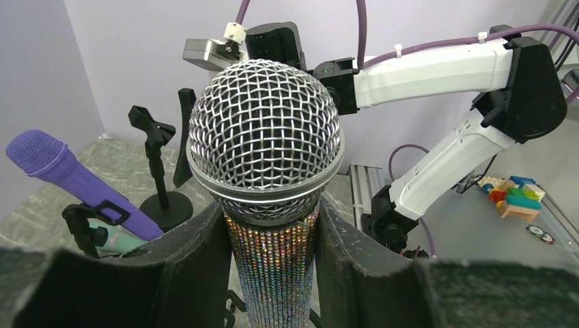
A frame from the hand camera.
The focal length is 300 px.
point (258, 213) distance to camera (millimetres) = 88
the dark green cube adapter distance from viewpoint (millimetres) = Not in view
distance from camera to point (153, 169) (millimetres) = 543
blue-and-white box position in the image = No blue-and-white box in this image
